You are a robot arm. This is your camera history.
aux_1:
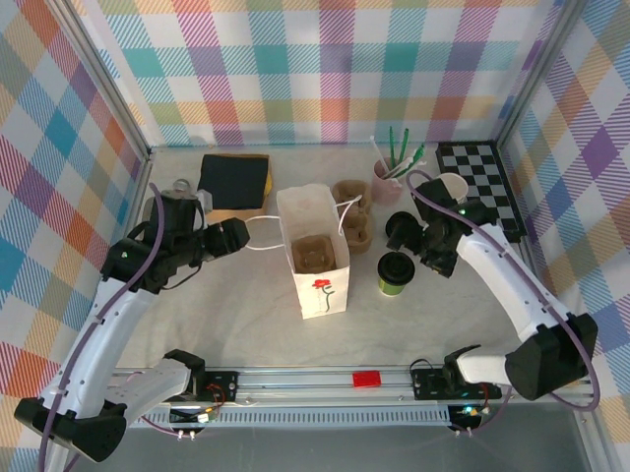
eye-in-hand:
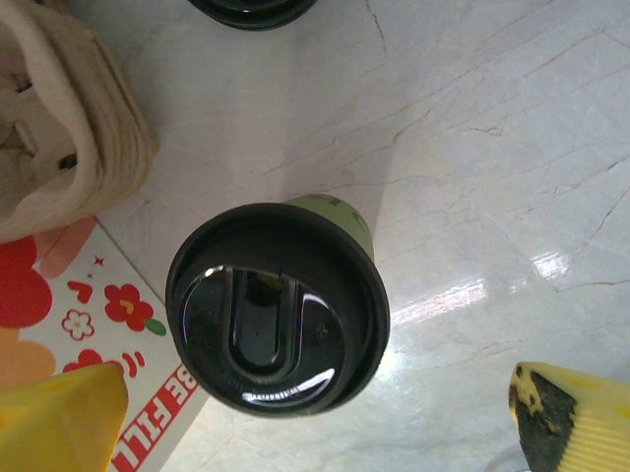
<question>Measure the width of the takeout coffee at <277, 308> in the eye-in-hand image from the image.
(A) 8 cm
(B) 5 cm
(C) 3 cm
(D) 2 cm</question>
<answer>(A)</answer>
